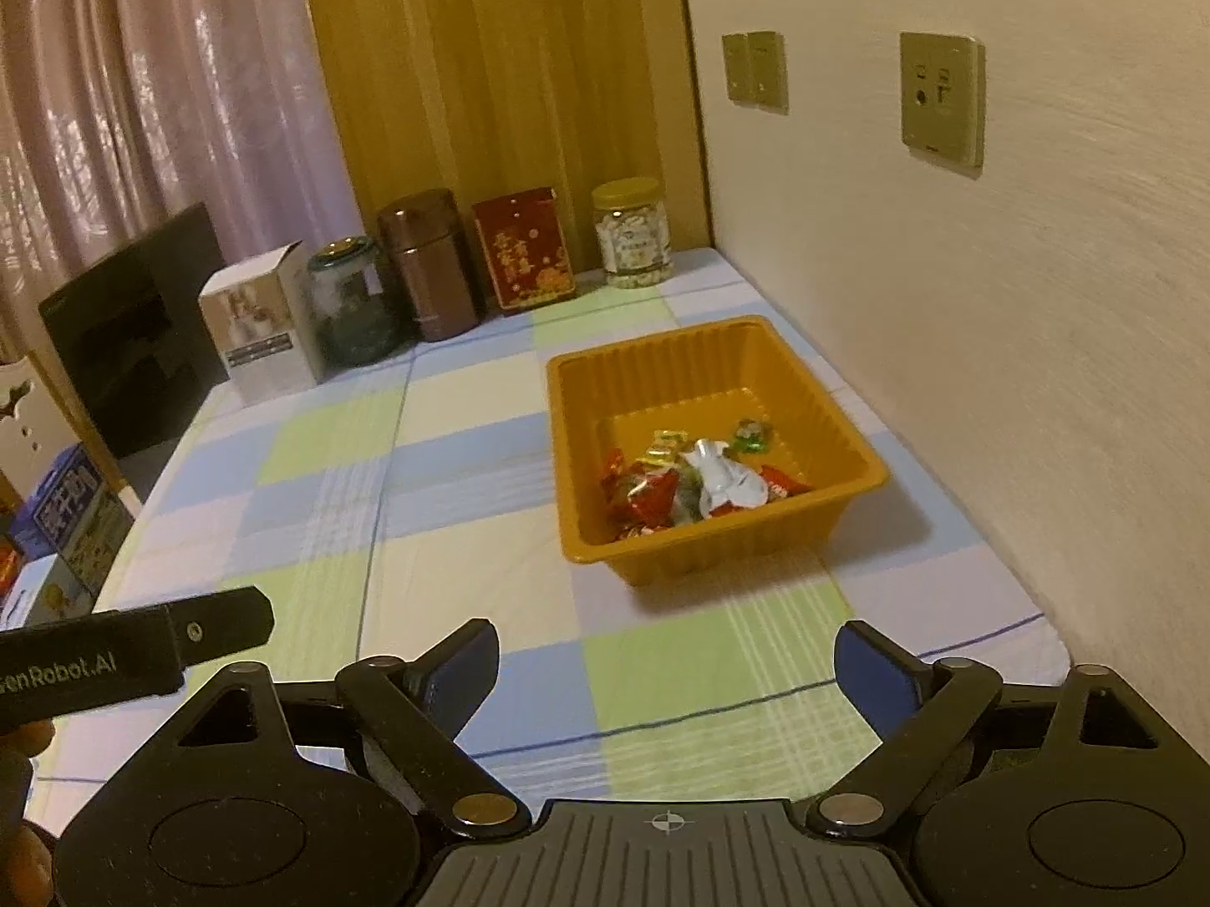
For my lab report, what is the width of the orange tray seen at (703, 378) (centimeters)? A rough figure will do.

About 21cm.

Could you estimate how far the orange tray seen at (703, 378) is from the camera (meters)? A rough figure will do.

Approximately 0.59m.

